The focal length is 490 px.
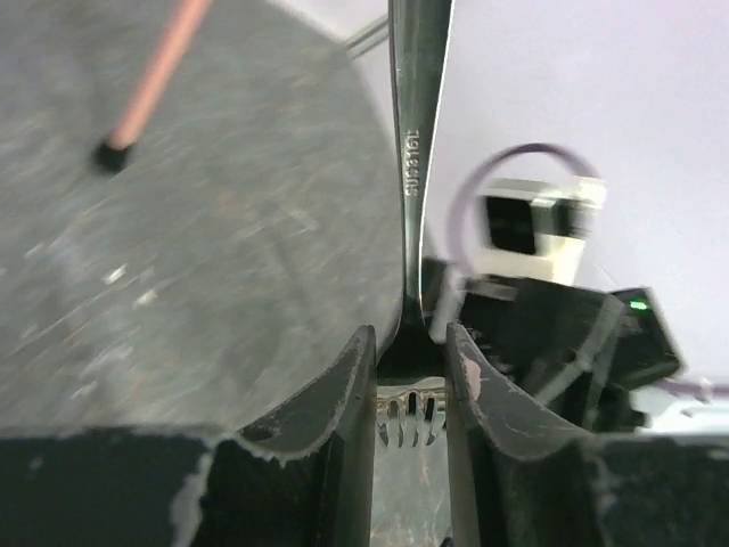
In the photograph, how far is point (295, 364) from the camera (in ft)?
1.48

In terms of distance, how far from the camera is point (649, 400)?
37.0 cm

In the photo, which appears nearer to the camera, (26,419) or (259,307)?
(26,419)

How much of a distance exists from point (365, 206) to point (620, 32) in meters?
0.49

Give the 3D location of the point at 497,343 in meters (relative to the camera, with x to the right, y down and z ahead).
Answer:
(0.079, 0.042, 0.287)

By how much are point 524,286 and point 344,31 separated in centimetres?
72.0

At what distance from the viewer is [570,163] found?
0.78m

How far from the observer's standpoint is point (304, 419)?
81 mm

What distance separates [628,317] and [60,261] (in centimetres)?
35.5

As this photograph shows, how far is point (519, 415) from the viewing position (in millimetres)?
79

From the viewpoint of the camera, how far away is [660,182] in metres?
0.72

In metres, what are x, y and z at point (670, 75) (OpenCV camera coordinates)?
(0.465, -0.301, 0.698)

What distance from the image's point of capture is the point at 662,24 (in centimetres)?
69.5

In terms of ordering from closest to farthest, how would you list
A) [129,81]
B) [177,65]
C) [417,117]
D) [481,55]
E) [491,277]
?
[417,117]
[491,277]
[129,81]
[177,65]
[481,55]

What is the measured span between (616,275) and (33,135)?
76.6 cm

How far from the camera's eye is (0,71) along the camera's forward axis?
0.33m

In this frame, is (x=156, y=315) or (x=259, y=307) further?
(x=259, y=307)

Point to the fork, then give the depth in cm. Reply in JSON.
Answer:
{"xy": [419, 136], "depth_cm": 11.9}
